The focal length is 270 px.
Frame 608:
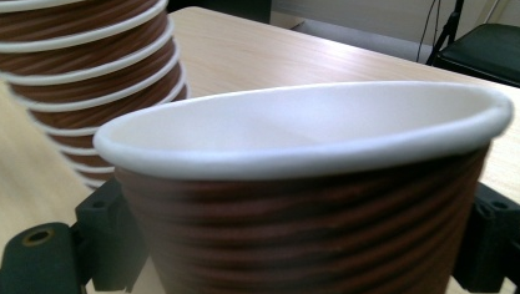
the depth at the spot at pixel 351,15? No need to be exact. 154 cm
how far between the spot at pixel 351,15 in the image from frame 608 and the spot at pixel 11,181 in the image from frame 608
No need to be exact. 168 cm
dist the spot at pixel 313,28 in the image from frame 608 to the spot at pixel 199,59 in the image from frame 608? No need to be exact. 162 cm
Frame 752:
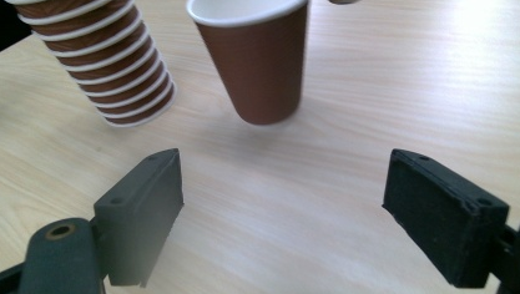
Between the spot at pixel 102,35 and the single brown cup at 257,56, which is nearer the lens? The single brown cup at 257,56
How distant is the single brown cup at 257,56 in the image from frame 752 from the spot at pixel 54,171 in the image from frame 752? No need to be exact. 23 cm
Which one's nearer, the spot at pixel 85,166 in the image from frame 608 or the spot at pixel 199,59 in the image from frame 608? The spot at pixel 85,166 in the image from frame 608
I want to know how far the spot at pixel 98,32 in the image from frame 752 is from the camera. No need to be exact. 22 cm
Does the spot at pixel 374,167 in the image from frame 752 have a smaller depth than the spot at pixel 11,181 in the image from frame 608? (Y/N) Y
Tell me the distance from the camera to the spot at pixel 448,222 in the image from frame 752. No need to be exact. 7 cm
